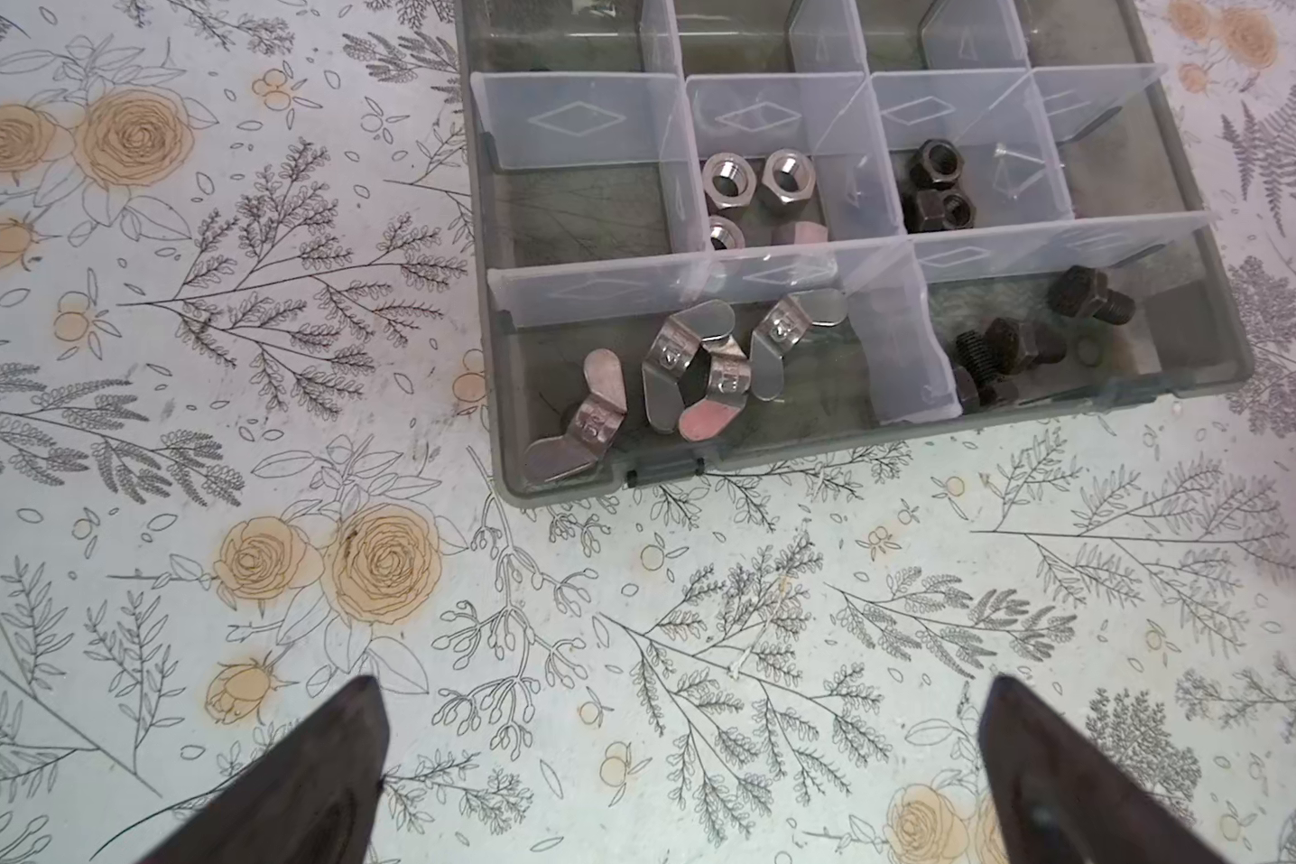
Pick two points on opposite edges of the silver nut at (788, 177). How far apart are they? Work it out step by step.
True size ≈ 2.8 cm
Edges: (788, 149), (788, 215)
Size in pixels = 215 - 149 = 66 px
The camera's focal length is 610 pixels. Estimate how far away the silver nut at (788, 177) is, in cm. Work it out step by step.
Distance from the camera = focal length × true size / size in pixels = 610 × 2.8 / 66 = 25.9 cm
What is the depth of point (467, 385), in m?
0.235
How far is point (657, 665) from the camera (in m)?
0.223
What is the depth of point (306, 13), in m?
0.257
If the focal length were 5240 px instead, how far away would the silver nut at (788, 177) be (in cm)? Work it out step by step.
Distance from the camera = focal length × true size / size in pixels = 5240 × 2.8 / 66 = 222.3 cm
